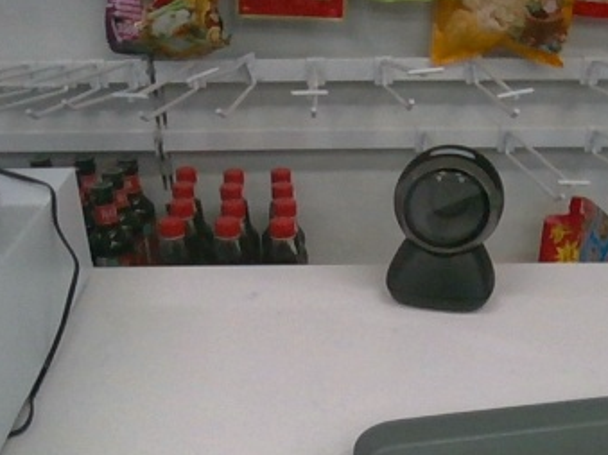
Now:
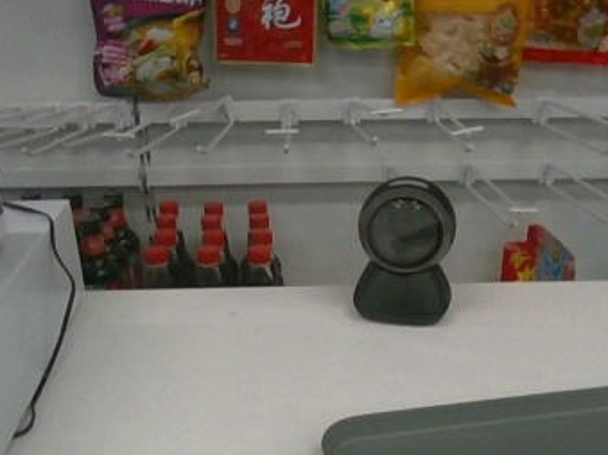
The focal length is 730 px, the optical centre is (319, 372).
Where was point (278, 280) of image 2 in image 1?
[303, 255]
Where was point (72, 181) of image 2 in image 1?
[84, 146]
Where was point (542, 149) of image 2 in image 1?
[589, 114]
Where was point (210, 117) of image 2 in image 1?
[231, 76]
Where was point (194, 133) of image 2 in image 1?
[213, 94]
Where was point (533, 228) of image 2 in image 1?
[577, 200]
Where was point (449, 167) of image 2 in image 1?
[487, 133]
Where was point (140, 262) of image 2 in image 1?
[156, 233]
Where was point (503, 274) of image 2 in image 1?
[542, 251]
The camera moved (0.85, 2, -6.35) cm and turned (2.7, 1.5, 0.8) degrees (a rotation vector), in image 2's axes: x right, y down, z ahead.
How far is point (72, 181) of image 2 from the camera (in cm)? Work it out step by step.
Match in image 1: (84, 146)
Lens distortion: small
With the camera's turn undone = (84, 146) rotated by (-2.7, -1.5, -0.8) degrees = (63, 185)
Disparity in x = 63 - 72 = -9 px, too small to triangulate
Estimated depth ≈ 112.0 cm
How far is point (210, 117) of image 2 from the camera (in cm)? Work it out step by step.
Match in image 1: (231, 76)
Lens distortion: small
With the camera's turn undone = (231, 76) rotated by (-2.7, -1.5, -0.8) degrees = (209, 116)
Disparity in x = 209 - 210 = -1 px, too small to triangulate
Estimated depth ≈ 107.2 cm
